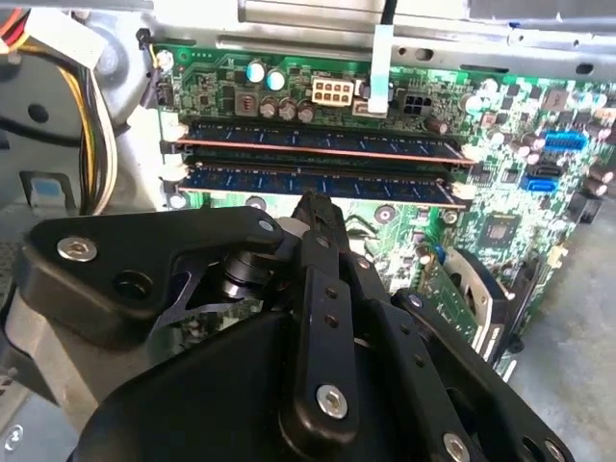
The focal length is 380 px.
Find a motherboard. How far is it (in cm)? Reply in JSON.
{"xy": [439, 168], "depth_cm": 20.1}
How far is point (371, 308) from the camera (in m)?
0.097
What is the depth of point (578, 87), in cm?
19.1
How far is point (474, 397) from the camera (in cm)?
9.0
